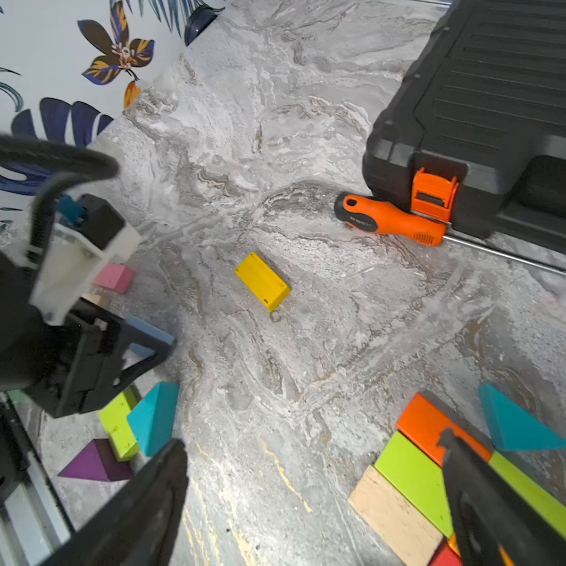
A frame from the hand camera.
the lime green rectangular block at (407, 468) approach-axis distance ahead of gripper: 85 mm
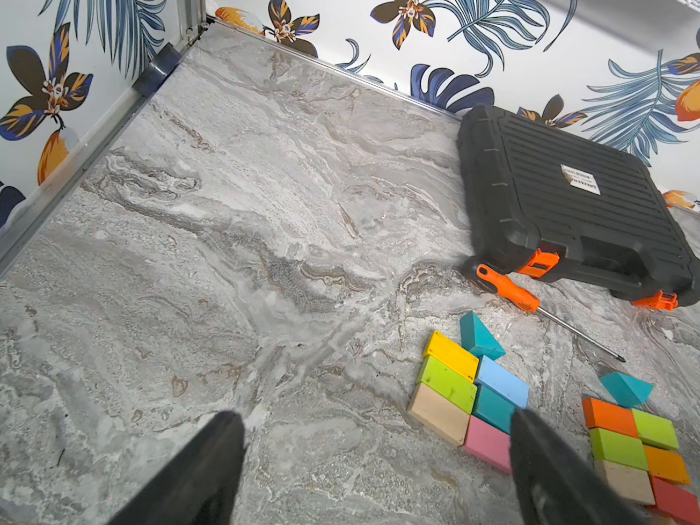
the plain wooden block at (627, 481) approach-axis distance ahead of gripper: 168 mm
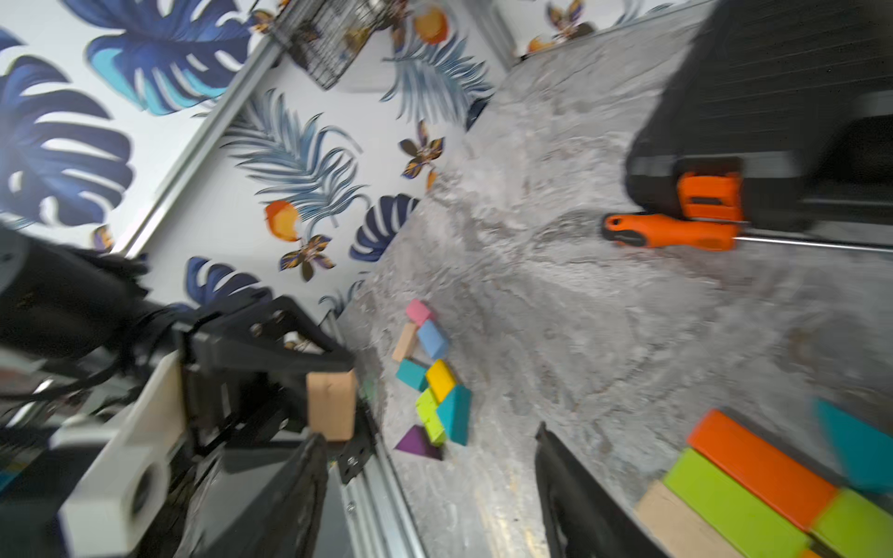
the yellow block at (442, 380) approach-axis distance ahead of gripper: 240 mm
